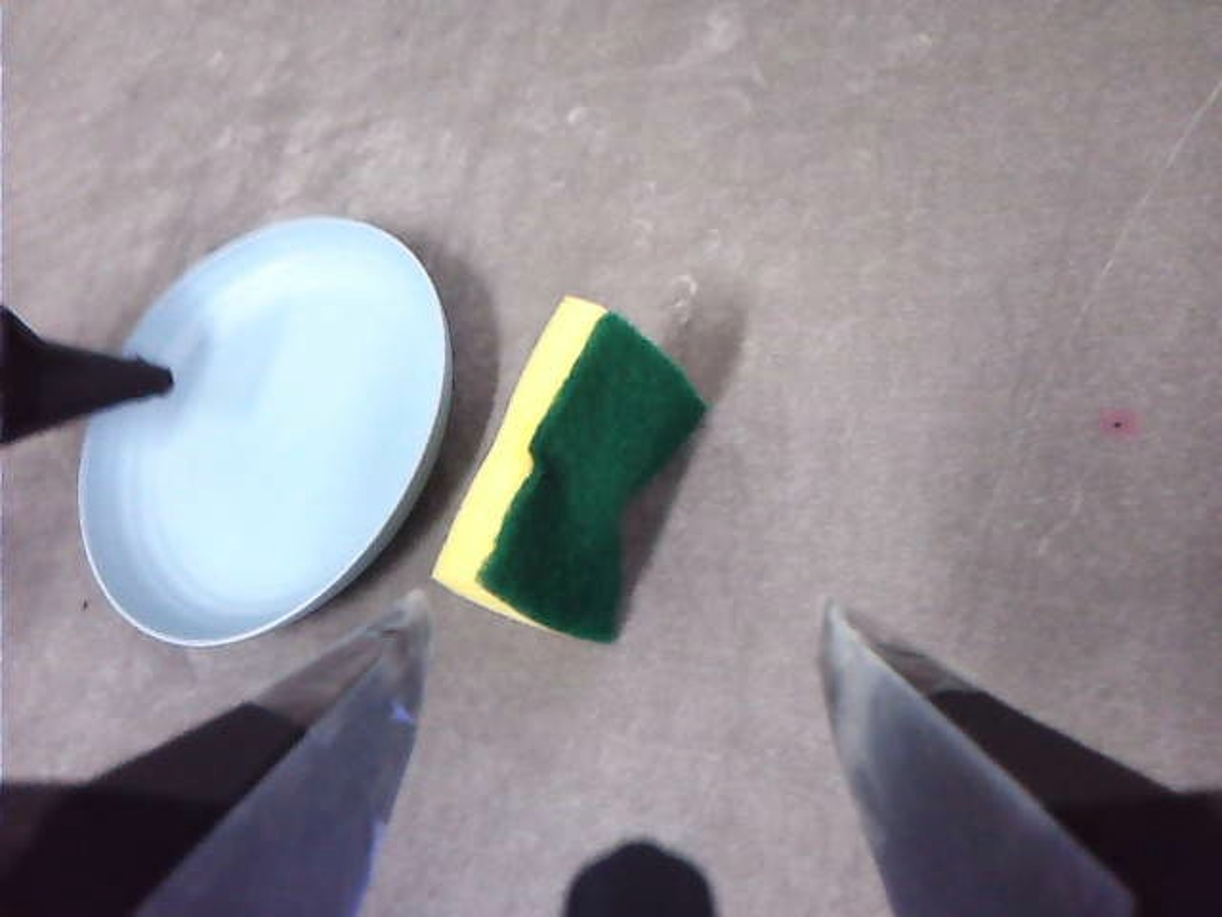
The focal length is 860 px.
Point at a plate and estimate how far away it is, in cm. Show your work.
Position in the image: (243, 491)
Opposite edges: (162, 637), (368, 225)
Size in pixels = sqrt((368 - 162)^2 + (637 - 225)^2) = 461 px
True size ≈ 20.1 cm
Depth = focal length * true size / size in pixels = 860 * 20.1 / 461 = 37.5 cm
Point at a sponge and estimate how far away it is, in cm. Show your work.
Position in the image: (600, 411)
Opposite edges: (518, 620), (634, 329)
Size in pixels = sqrt((634 - 518)^2 + (620 - 329)^2) = 313 px
True size ≈ 10.0 cm
Depth = focal length * true size / size in pixels = 860 * 10.0 / 313 = 27.5 cm
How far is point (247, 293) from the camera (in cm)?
43.9
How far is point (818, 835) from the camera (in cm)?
25.7
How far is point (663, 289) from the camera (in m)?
0.351
